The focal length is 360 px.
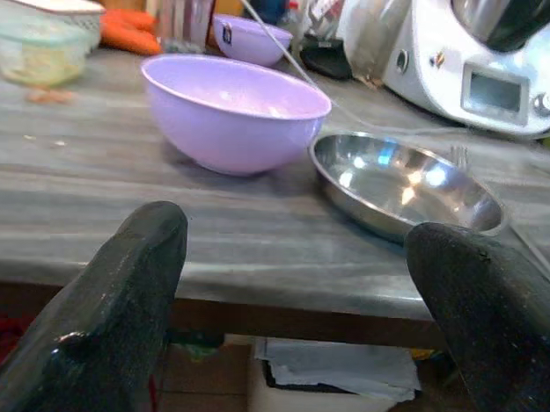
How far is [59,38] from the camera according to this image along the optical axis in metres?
0.342

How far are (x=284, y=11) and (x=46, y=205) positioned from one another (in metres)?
0.625

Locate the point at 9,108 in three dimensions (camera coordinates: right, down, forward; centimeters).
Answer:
(-22.4, -8.3, 30.3)

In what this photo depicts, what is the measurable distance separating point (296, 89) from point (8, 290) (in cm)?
24.9

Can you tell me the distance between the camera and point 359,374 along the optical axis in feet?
2.312

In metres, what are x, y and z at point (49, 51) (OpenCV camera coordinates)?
(-0.208, -0.143, 0.331)

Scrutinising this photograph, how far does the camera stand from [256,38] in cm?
56.9

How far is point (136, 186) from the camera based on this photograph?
0.819ft

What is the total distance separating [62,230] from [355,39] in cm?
70.9

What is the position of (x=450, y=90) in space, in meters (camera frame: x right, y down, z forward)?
(0.283, -0.188, 0.573)

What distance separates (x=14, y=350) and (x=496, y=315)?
83 mm

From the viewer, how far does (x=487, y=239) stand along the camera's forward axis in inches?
3.20

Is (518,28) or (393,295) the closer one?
(393,295)

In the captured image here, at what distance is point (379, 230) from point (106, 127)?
244 mm

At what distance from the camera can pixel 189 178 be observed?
10.67 inches

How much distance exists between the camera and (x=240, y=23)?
0.644 m

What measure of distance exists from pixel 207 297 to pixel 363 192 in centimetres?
16.8

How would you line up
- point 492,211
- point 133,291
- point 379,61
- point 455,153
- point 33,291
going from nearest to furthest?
point 133,291 < point 33,291 < point 492,211 < point 455,153 < point 379,61

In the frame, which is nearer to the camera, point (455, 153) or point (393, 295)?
point (393, 295)

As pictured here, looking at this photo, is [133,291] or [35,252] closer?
[133,291]

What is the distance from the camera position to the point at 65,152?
10.43 inches

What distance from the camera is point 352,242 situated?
248 millimetres

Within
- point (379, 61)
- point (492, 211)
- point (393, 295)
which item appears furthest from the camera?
point (379, 61)
